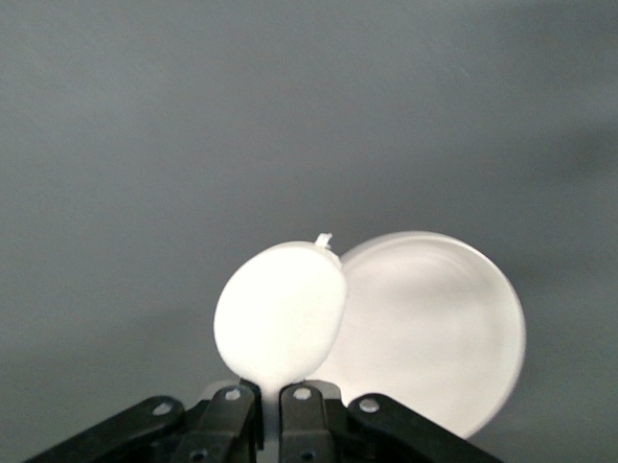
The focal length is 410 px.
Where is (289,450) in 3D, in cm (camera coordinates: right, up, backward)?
(-0.4, -4.8, -8.8)

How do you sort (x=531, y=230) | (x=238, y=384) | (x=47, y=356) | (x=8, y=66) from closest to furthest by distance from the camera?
1. (x=238, y=384)
2. (x=8, y=66)
3. (x=47, y=356)
4. (x=531, y=230)

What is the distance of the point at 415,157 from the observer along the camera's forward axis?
1.154 ft

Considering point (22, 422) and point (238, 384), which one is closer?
point (238, 384)

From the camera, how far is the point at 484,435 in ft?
1.296

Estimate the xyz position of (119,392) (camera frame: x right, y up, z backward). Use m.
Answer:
(-0.165, -0.140, -0.349)

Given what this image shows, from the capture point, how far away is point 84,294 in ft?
1.098

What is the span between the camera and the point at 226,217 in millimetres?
340

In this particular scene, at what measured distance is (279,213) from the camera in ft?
1.131

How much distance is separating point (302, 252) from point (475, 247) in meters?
0.277

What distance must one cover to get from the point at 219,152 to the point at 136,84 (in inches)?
3.26

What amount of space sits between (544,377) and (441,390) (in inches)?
4.16

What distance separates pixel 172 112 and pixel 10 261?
0.179 metres

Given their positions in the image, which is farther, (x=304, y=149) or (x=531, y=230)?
(x=531, y=230)

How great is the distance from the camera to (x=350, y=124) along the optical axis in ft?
1.122

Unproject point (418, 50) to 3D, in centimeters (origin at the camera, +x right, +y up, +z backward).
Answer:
(9.3, 15.3, -34.0)

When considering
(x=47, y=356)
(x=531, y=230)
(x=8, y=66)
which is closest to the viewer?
(x=8, y=66)

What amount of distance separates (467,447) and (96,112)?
1.104 ft

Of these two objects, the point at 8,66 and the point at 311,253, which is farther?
the point at 8,66

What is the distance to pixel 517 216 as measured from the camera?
1.211 ft

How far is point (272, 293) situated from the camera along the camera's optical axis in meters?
0.134

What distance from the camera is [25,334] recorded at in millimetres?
334

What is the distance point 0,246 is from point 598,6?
1.784 ft
